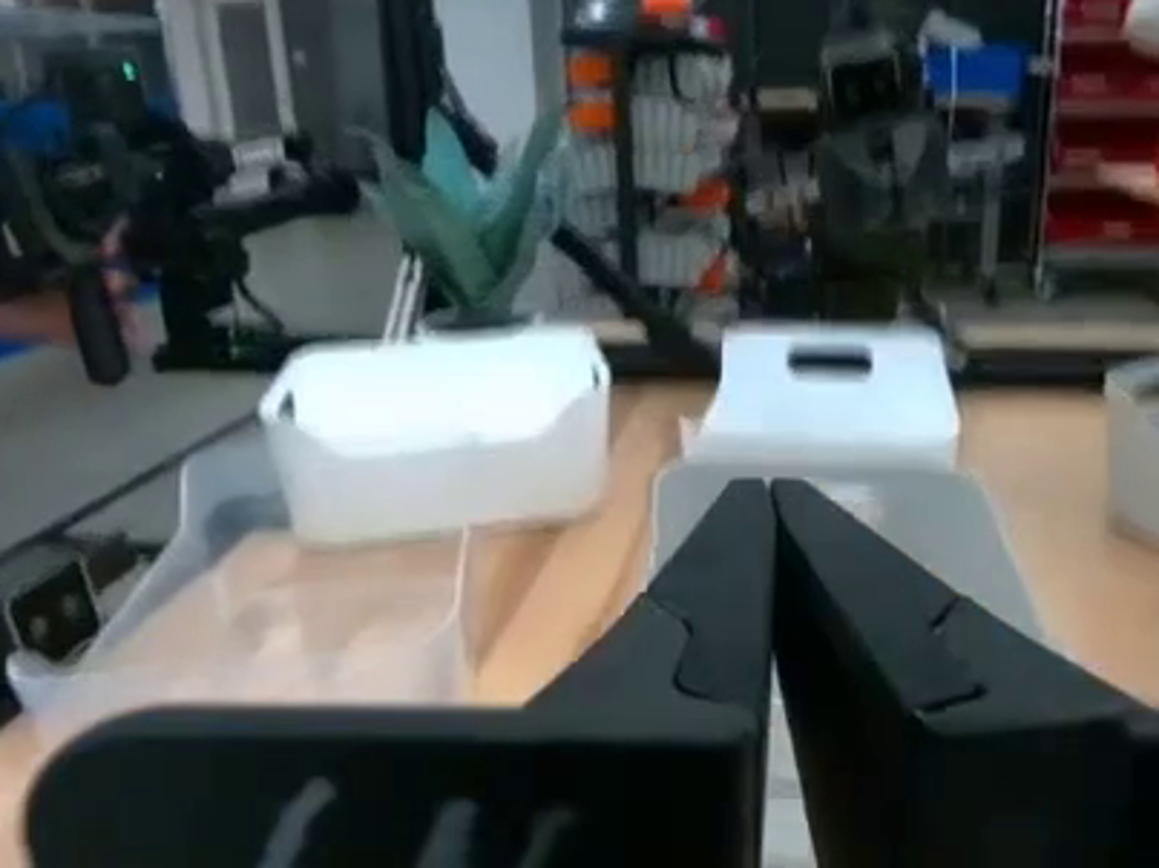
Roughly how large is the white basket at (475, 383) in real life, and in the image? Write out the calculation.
Physical size ≈ 17.8 cm
Edge pixels: (272, 450), (604, 420)
Size in pixels = √((604 - 272)² + (450 - 420)²) = 333 px
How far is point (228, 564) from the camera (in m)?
0.497
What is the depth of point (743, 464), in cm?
41.2
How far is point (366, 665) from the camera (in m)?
0.407
